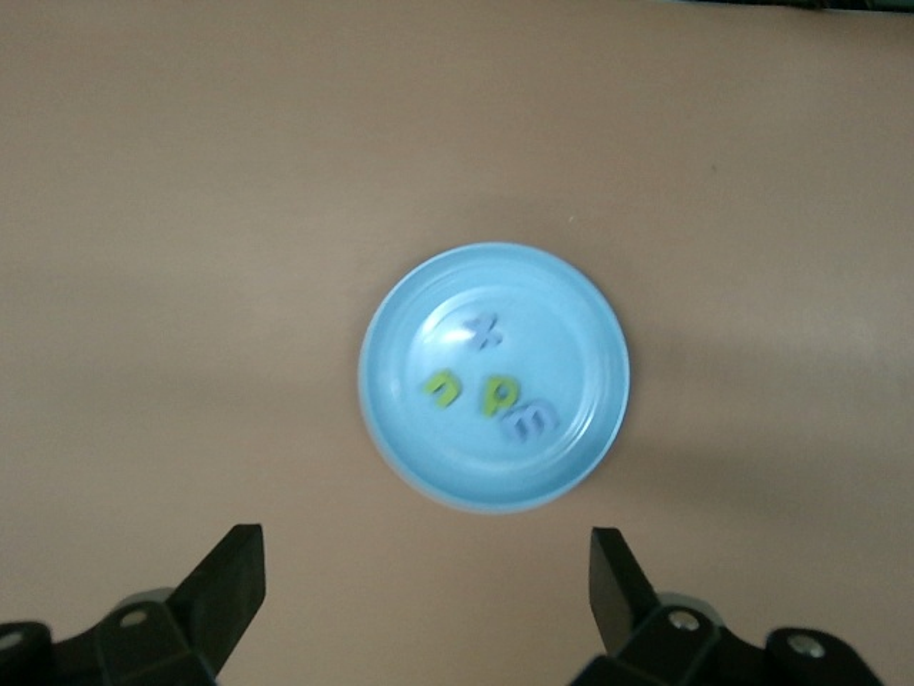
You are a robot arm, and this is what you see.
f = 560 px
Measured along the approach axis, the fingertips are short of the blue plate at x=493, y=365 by 26.8 centimeters.
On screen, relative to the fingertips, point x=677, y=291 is higher.
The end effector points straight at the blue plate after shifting 3.4 centimeters right and 2.7 centimeters up.
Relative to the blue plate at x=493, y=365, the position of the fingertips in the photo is lower.
